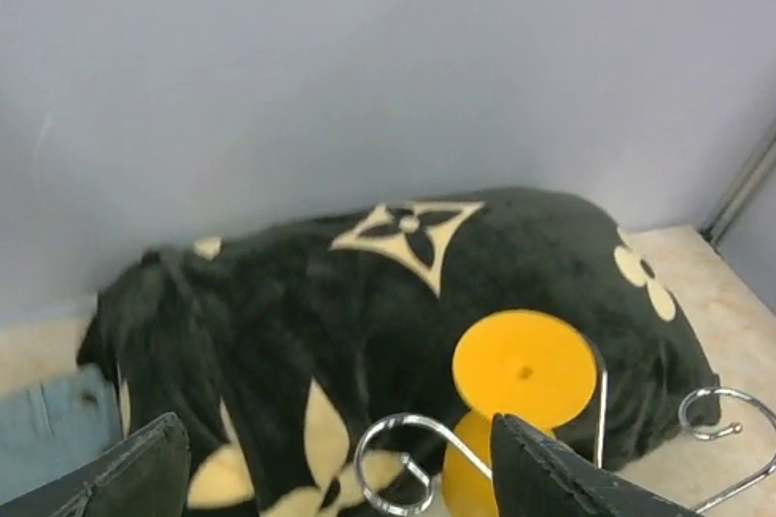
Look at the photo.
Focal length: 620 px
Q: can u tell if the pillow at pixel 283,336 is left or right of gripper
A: Left
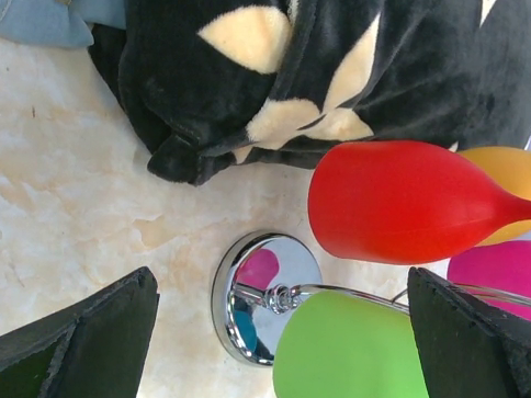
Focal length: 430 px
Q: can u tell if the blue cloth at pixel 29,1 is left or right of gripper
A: Left
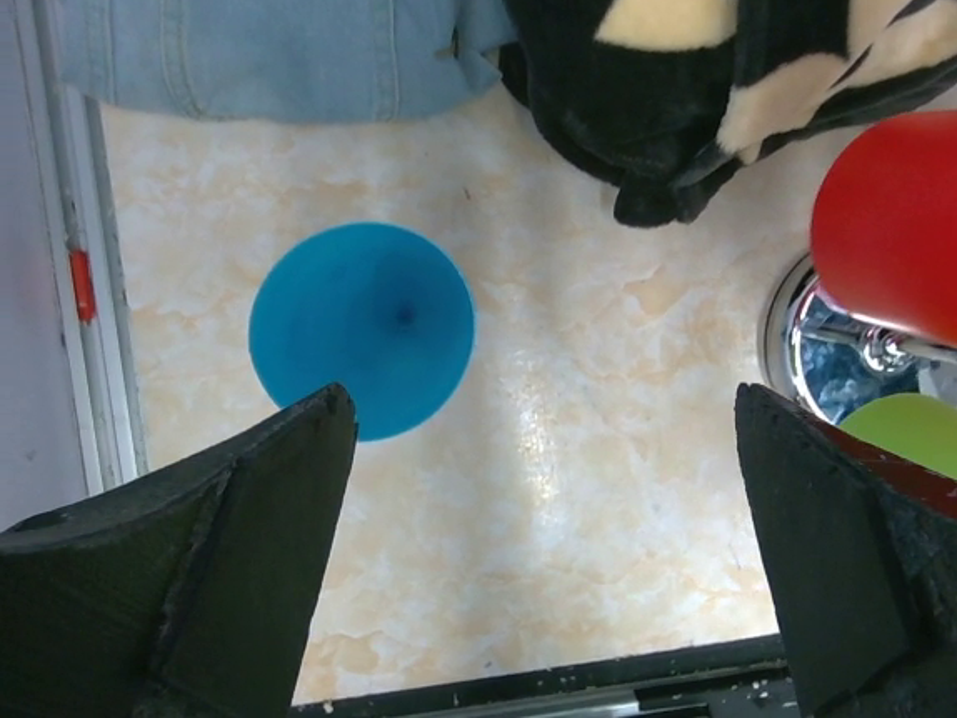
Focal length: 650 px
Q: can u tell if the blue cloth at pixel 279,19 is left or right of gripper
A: Left
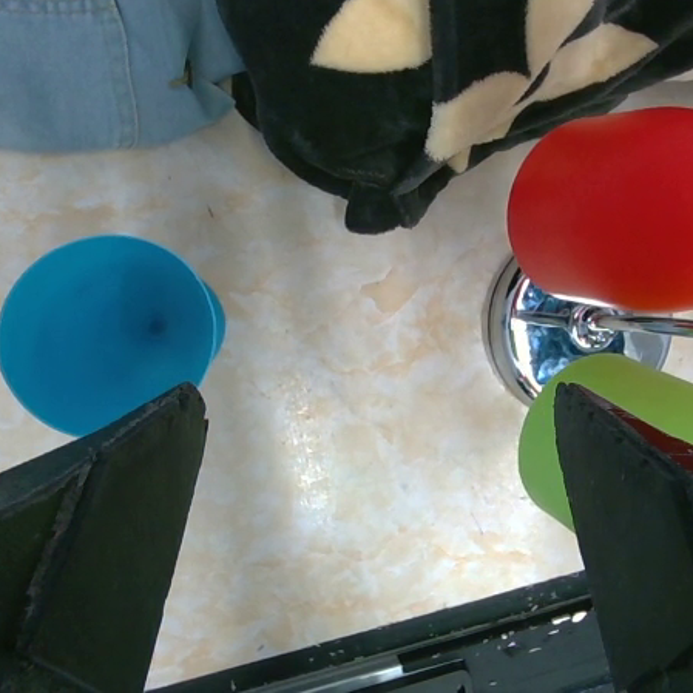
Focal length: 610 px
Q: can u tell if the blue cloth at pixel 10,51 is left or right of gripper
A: Left
